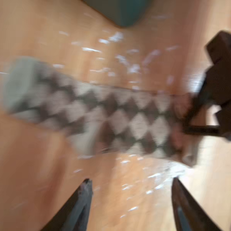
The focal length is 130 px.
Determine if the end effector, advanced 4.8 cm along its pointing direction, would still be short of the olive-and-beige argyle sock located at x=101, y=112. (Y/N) Y.
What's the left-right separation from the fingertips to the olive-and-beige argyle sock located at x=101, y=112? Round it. Left by 4 cm.
